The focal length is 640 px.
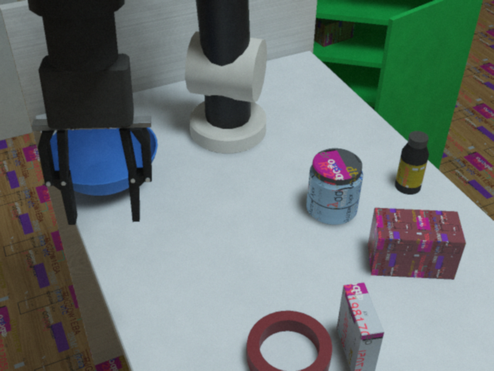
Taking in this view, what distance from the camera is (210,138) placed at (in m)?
1.121

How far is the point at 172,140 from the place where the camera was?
3.833ft

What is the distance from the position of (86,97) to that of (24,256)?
5.291ft

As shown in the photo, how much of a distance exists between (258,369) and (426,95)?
1382 mm

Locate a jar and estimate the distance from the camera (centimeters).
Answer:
(334, 186), 95.2 centimeters

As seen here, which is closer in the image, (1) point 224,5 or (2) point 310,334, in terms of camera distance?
(2) point 310,334

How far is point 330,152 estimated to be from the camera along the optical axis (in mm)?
987

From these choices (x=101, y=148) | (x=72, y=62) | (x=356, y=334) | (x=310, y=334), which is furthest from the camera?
(x=101, y=148)

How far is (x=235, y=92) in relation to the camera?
106.9 cm

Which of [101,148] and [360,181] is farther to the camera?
[101,148]

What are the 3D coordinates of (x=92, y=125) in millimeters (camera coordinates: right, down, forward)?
(-146, -57, 609)

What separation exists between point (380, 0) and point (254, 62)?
119.8 cm

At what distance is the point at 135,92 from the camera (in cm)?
128.7

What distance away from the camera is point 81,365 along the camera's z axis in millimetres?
1769

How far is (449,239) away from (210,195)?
0.385 metres

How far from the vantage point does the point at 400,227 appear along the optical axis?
89.3cm

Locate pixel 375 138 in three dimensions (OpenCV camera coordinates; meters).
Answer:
(0.234, -0.085, 1.175)

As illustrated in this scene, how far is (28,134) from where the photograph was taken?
2564 mm
